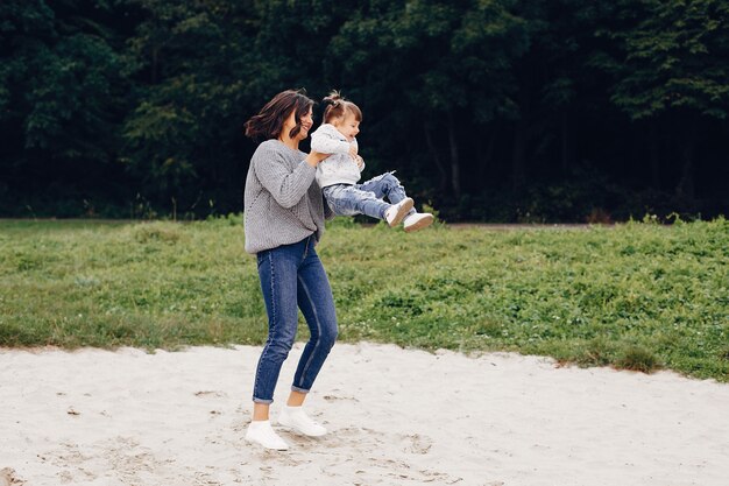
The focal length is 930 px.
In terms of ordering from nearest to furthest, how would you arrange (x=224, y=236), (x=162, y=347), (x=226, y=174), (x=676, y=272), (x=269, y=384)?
1. (x=269, y=384)
2. (x=162, y=347)
3. (x=676, y=272)
4. (x=224, y=236)
5. (x=226, y=174)

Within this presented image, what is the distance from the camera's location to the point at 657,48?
24984 millimetres

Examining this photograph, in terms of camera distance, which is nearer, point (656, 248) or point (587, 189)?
point (656, 248)

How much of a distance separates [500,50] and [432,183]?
5.31 metres

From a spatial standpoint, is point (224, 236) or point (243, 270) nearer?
point (243, 270)

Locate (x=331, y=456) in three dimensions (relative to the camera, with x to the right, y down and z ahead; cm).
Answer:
(-20, 127, 556)

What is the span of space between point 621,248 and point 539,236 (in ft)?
6.08

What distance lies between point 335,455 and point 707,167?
2691 centimetres

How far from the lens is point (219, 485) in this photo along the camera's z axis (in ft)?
16.6

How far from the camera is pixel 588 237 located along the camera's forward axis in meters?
13.9

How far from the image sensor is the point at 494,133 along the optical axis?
3036 cm

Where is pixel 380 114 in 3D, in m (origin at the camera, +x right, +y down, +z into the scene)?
(0.50, -4.11, 29.98)

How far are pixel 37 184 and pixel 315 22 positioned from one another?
10987mm

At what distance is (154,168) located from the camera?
92.6 ft

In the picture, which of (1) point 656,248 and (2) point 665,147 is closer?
(1) point 656,248

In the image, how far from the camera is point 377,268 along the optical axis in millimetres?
12945

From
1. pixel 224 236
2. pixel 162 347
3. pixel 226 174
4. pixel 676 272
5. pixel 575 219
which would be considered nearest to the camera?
pixel 162 347

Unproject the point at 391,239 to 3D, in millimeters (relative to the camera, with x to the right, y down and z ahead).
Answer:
(439, -56, 14992)

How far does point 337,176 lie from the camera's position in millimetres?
5598

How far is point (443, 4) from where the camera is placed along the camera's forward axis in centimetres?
2552

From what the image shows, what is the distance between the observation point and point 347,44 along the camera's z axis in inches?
1035

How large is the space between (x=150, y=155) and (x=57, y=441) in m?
23.9

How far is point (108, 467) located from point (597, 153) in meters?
27.7
